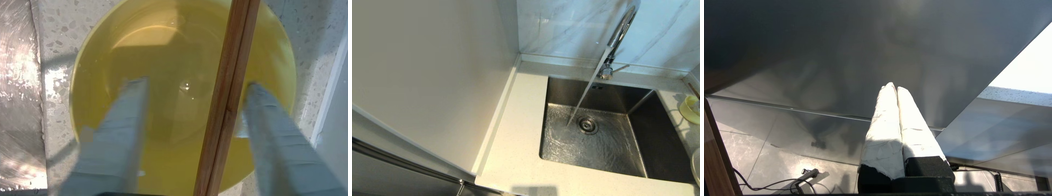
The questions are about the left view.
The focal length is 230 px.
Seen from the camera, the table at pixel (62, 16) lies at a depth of 0.14 meters.
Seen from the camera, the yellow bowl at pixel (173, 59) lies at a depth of 0.15 meters.
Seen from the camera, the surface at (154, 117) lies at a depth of 0.16 meters.
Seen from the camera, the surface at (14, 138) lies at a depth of 0.37 meters.
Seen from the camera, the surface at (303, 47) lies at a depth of 0.15 meters.
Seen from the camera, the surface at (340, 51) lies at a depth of 0.15 meters.
